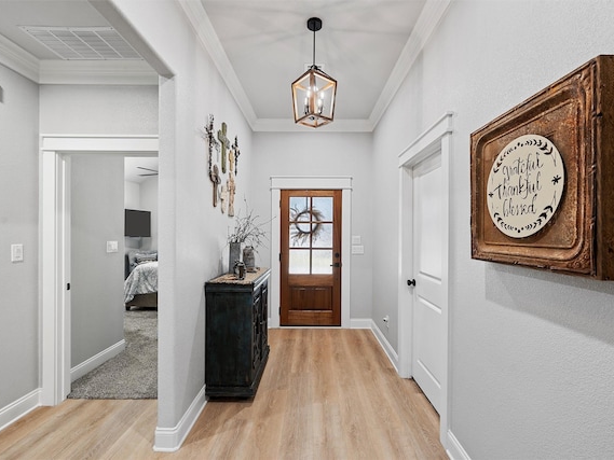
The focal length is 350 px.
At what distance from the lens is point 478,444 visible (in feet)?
5.47

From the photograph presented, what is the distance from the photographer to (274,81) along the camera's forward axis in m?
3.54

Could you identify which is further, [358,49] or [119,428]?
[358,49]

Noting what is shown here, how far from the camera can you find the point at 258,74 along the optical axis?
3.40m

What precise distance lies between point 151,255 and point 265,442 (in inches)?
220

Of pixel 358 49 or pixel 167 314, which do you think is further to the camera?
pixel 358 49

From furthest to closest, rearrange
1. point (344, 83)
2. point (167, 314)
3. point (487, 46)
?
1. point (344, 83)
2. point (167, 314)
3. point (487, 46)

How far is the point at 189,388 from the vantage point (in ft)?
7.69

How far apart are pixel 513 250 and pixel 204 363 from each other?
89.5 inches

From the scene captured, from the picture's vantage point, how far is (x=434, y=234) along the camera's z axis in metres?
2.64

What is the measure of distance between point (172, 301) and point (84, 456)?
3.32ft

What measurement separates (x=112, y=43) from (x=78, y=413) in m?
2.60

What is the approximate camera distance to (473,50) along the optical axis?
5.77 feet

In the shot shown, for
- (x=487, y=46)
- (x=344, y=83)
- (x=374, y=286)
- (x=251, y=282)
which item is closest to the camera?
(x=487, y=46)

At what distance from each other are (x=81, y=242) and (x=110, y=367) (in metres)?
1.19

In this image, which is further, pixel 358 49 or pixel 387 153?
pixel 387 153

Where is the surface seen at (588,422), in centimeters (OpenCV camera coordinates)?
(82, 56, 101)

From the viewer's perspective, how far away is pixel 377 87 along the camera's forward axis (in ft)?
12.0

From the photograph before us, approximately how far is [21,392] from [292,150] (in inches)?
145

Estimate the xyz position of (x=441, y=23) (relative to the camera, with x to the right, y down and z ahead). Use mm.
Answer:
(851, -1307, 2207)

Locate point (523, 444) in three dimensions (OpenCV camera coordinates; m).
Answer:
(0.82, 0.81, 1.32)

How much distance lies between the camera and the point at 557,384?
1.14 metres

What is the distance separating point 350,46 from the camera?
2857 mm
